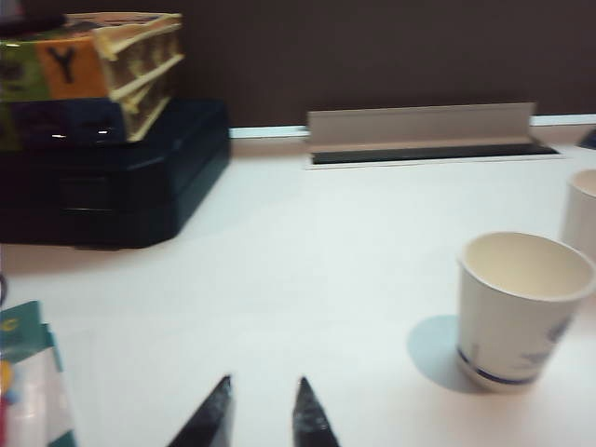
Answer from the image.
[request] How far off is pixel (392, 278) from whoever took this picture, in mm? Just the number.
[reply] 379
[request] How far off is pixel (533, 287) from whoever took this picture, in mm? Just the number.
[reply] 283
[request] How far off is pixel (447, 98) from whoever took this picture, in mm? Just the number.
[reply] 715
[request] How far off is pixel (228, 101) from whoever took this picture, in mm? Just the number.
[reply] 693
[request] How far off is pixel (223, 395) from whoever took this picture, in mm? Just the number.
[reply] 89
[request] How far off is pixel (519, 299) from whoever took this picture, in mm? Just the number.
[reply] 224
